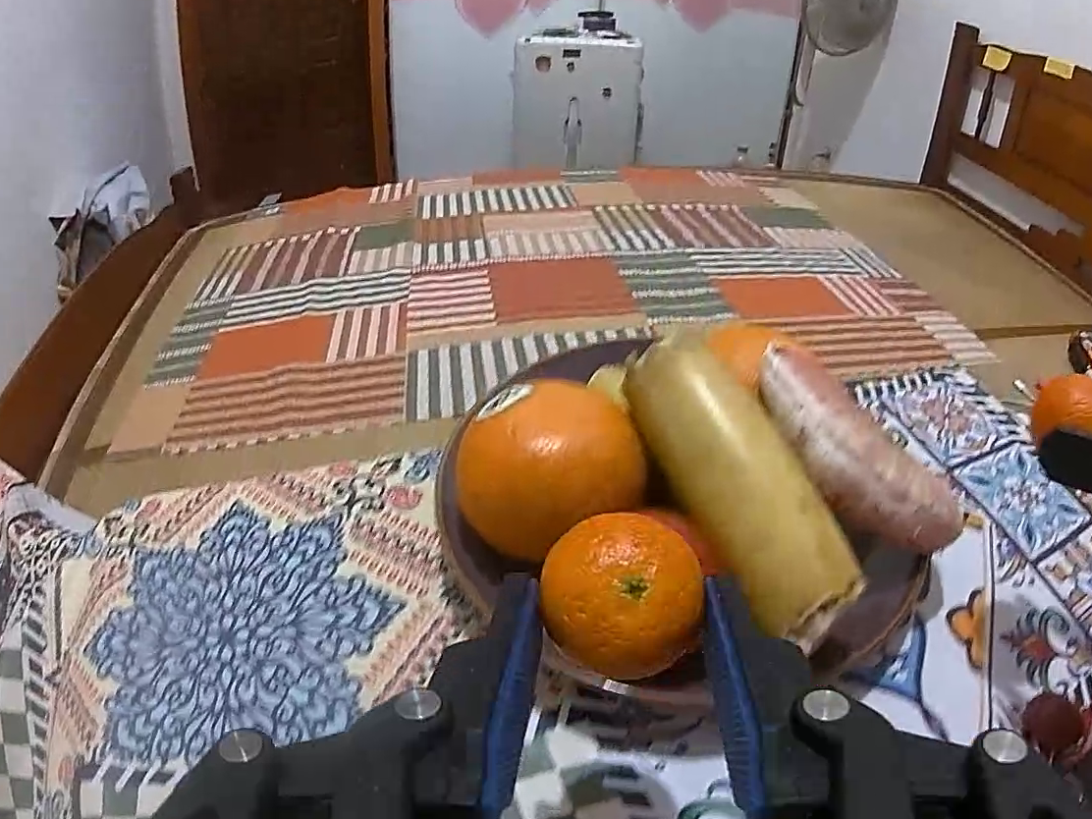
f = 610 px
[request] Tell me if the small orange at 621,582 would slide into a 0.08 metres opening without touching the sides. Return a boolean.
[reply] true
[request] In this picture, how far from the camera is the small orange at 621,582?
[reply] approximately 0.109 metres
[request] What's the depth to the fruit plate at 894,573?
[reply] approximately 0.205 metres
